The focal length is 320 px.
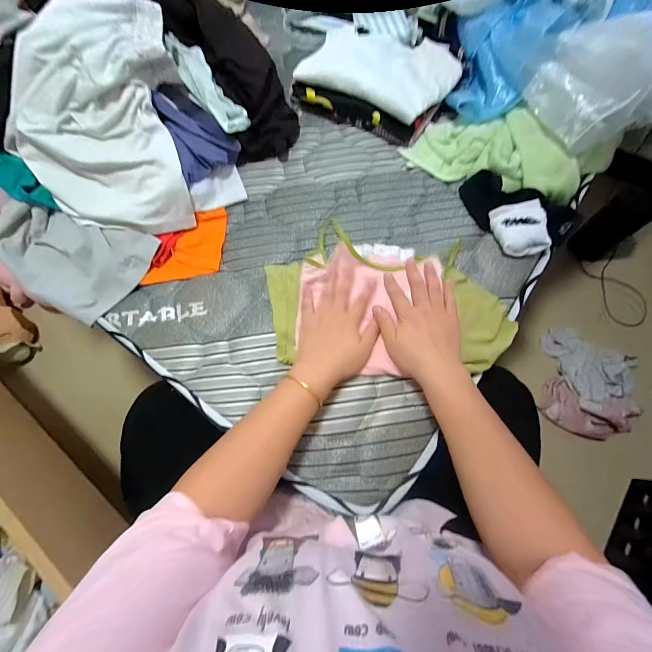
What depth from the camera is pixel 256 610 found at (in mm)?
202

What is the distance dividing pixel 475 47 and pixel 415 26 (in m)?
0.230

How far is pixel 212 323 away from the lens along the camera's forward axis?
0.507 m

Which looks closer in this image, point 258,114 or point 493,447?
point 493,447

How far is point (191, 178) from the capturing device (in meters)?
0.542

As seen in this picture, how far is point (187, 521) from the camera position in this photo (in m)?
0.289

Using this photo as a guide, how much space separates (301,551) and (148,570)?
0.378 ft

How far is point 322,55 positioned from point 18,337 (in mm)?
1166

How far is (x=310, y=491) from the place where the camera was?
42.4 centimetres

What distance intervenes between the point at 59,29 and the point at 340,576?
856 mm

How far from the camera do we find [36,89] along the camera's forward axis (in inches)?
19.93

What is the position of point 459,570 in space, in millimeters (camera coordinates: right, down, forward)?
(109, 200, 259)

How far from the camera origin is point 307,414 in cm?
39.4

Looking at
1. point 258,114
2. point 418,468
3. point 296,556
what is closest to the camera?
point 296,556

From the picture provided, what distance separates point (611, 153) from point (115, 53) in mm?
893

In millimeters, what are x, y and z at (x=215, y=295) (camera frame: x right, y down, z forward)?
(-182, -50, 522)

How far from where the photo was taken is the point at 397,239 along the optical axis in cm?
55.2

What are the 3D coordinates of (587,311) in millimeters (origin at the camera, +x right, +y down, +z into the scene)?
(897, -49, 1084)

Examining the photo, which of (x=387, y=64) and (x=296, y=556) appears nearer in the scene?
(x=296, y=556)

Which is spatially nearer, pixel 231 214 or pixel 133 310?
pixel 133 310

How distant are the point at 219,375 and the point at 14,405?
0.521m

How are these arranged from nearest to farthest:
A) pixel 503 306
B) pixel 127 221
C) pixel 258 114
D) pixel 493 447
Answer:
pixel 493 447
pixel 503 306
pixel 127 221
pixel 258 114

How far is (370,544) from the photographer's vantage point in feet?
1.065
